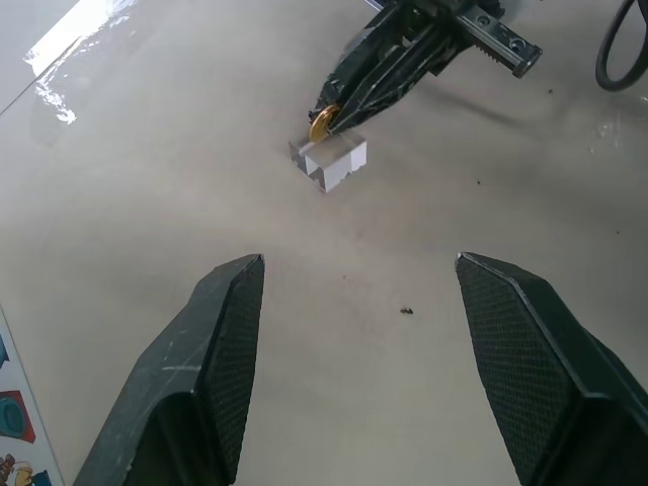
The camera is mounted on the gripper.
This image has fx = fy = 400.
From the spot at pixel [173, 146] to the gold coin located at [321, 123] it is 8.2 cm.
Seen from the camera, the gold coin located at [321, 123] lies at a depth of 20.6 cm.
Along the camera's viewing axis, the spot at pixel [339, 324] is 18.6 cm out.
